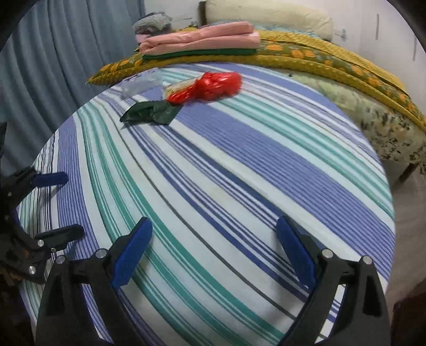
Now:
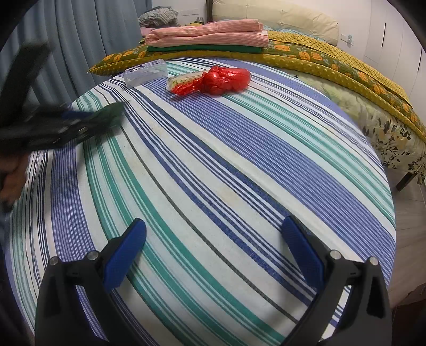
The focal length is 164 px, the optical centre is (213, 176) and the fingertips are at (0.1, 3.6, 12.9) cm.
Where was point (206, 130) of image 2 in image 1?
[200, 135]
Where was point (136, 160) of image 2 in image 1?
[136, 168]
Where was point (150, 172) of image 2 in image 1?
[149, 178]
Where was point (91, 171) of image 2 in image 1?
[95, 178]
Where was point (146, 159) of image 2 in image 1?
[144, 166]
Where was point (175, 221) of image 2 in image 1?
[172, 221]
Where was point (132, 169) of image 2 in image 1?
[132, 175]
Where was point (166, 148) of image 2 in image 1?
[163, 155]
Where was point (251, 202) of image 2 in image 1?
[243, 201]
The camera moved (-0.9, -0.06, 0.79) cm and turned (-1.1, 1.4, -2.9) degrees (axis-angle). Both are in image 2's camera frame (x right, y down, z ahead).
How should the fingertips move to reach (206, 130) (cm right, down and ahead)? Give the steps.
Same point in image 1: (200, 135)
Lens distortion: small
With the camera's turn undone = (200, 135) rotated by (1.1, -1.4, 2.9) degrees = (198, 131)
Disparity in x = 198 - 206 = -8 px, too small to triangulate
Estimated depth: about 17.3 cm
Right of the camera: about -0.7 cm
Down from the camera: about -5.0 cm
From the fingertips = (right, down, depth) - fingertips = (-0.7, -5.0, 17.3) - (0.1, 3.6, 12.9) = (-0.8, -8.6, 4.4) cm
Between the fingers? no
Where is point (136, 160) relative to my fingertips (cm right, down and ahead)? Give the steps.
Same point in image 1: (136, 168)
Lens distortion: small
With the camera's turn undone = (136, 168) rotated by (1.1, -1.4, 2.9) degrees = (132, 161)
Disparity in x = 132 - 136 = -4 px, too small to triangulate
Estimated depth: about 15.0 cm
Right of the camera: about -7.6 cm
Down from the camera: about -1.5 cm
From the fingertips = (right, down, depth) - fingertips = (-7.6, -1.5, 15.0) - (0.1, 3.6, 12.9) = (-7.7, -5.1, 2.1) cm
Between the fingers? no
